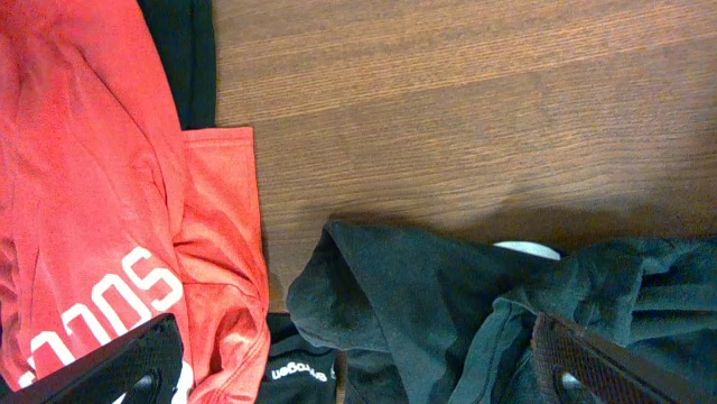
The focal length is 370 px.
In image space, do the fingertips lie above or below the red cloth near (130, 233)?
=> below
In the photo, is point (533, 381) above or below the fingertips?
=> below
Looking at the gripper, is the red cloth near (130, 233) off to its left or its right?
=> left
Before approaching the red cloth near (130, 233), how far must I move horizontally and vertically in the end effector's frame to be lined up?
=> 17.6 centimeters left / 7.2 centimeters down
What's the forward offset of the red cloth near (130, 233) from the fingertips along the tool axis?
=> about 16.8 centimeters
